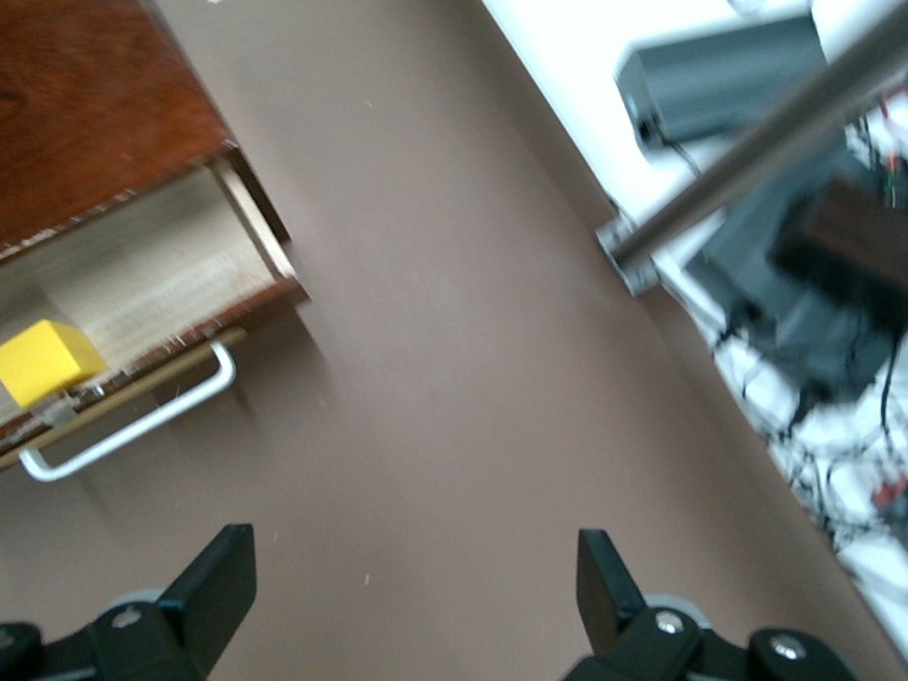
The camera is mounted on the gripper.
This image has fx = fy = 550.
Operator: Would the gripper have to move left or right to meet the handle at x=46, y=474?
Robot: left
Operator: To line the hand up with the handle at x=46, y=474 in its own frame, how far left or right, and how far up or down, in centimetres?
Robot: left by 30.1 centimetres, down by 7.0 centimetres
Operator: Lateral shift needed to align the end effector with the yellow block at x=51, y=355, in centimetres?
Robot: left by 29.0 centimetres
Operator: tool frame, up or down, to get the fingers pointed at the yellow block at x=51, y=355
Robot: up
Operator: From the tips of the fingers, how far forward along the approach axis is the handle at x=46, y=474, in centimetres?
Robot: 24.7 centimetres
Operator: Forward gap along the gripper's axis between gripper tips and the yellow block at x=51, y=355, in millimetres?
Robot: 249 millimetres
